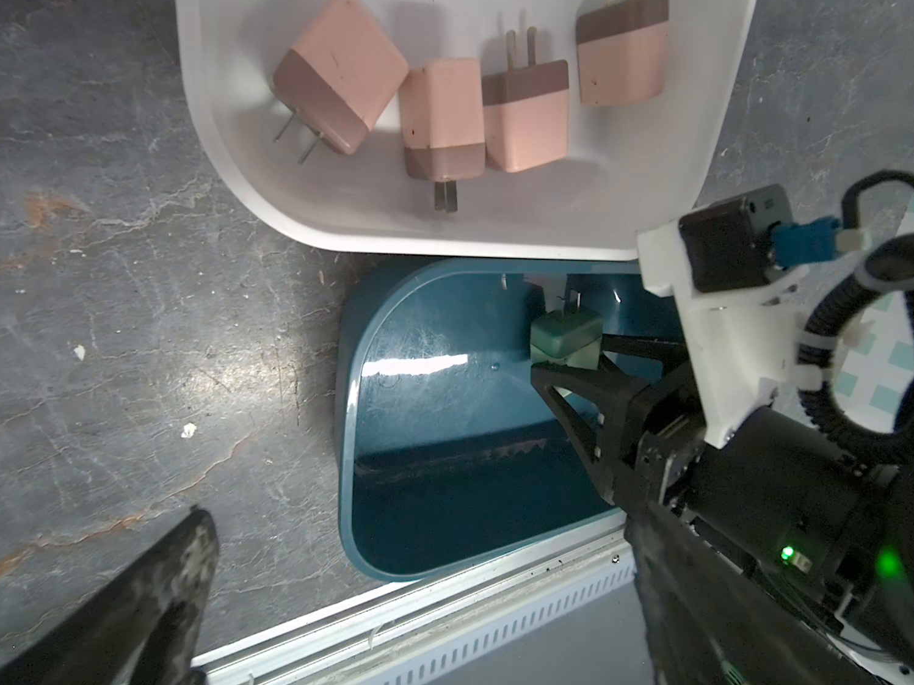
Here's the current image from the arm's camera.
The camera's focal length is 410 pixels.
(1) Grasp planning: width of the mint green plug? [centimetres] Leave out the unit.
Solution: 4.5
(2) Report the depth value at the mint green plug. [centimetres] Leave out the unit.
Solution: 25.2
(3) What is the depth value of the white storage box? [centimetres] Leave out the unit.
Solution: 12.8
